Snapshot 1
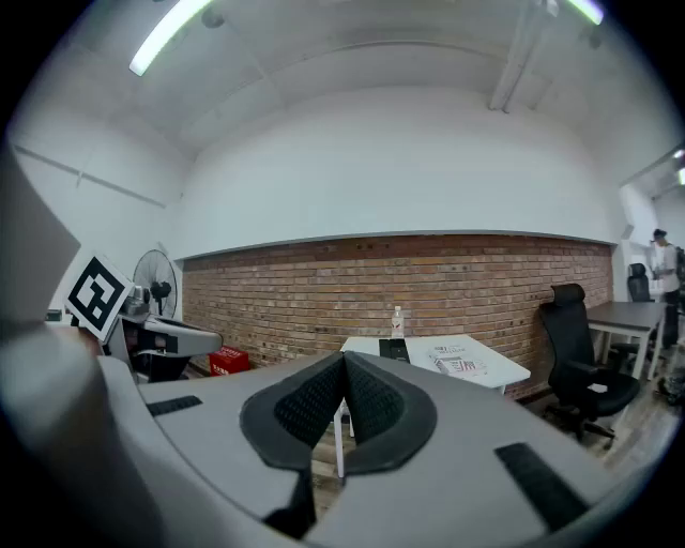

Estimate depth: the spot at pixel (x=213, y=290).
The spot at pixel (x=213, y=290) sits about 145.9 cm away.
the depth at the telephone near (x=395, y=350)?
I'd say 63.8 cm.
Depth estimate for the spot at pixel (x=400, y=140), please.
Close to 98.7 cm.
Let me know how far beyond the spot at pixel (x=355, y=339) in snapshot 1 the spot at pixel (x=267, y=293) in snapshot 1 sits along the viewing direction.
Something like 25.2 cm.
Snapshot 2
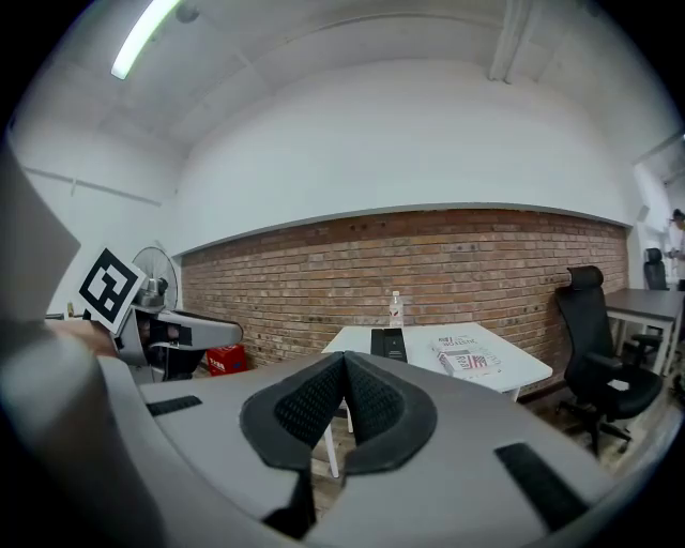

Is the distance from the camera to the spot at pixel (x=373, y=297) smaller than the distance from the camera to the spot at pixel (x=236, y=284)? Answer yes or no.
Yes.
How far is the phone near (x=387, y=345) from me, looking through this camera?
The camera is 53.5 cm from the phone near (x=387, y=345).
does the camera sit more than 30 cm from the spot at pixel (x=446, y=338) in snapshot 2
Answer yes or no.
Yes.
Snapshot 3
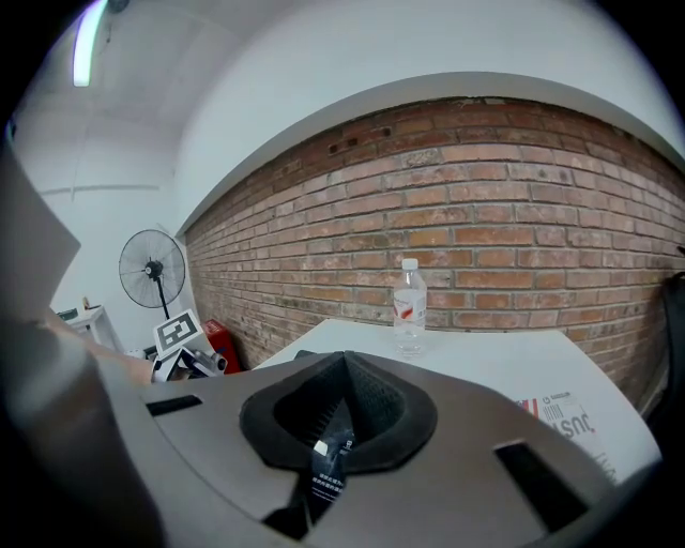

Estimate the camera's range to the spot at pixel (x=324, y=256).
The camera is 58.9 cm from the spot at pixel (x=324, y=256).
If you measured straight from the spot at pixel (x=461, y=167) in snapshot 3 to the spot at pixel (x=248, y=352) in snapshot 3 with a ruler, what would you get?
My estimate is 157.5 cm.
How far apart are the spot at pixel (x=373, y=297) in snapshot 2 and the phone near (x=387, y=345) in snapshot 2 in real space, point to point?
Around 45.3 cm.
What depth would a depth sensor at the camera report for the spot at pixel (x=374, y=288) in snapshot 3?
About 51.7 cm.
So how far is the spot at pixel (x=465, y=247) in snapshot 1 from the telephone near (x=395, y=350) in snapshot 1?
It's about 86.8 cm.
